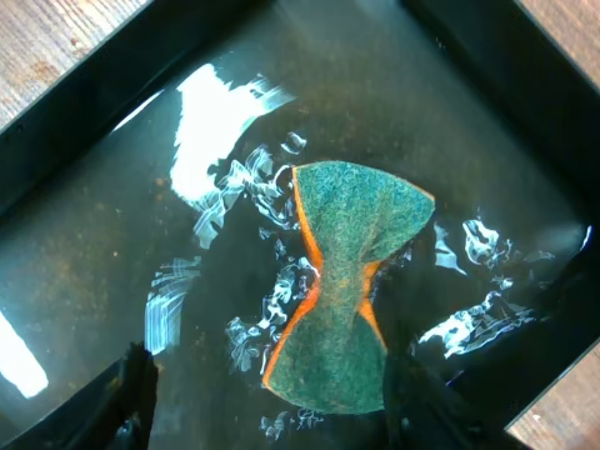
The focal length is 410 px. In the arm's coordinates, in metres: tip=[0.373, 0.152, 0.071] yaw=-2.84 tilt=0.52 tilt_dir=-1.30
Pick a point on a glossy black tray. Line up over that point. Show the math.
Glossy black tray: at (445, 99)
Where the gripper would land: (263, 316)
Offset right in the picture ≈ 0.078 m
Offset up in the picture ≈ 0.093 m
Picture right, in the arm's axes = (cos(yaw), sin(yaw)) = (cos(-2.84), sin(-2.84)) = (-0.955, -0.297)
Picture up, in the arm's axes = (-sin(yaw), cos(yaw)) = (0.297, -0.955)
Move = offset right × picture right + offset up × picture up = 0.078 × (-0.955, -0.297) + 0.093 × (0.297, -0.955) = (-0.047, -0.112) m
New position = tip + move = (0.373, 0.152) + (-0.047, -0.112) = (0.326, 0.040) m
Length of the move = √((-0.047)² + (-0.112)²) = 0.121 m
Lined up before moving (within 0.02 m)? 0.121 ≥ 0.02, so no
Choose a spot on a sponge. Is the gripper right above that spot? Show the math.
Sponge: at (364, 211)
Where the gripper would land: (263, 316)
Offset right in the picture ≈ 0.035 m
Offset up in the picture ≈ 0.042 m
Picture right, in the arm's axes = (cos(yaw), sin(yaw)) = (cos(-2.84), sin(-2.84)) = (-0.955, -0.297)
Picture up, in the arm's axes = (-sin(yaw), cos(yaw)) = (0.297, -0.955)
Move = offset right × picture right + offset up × picture up = 0.035 × (-0.955, -0.297) + 0.042 × (0.297, -0.955) = (-0.021, -0.051) m
New position = tip + move = (0.373, 0.152) + (-0.021, -0.051) = (0.352, 0.101) m
Length of the move = √((-0.021)² + (-0.051)²) = 0.055 m
Lined up (within 0.02 m)? 0.055 ≥ 0.02, so no
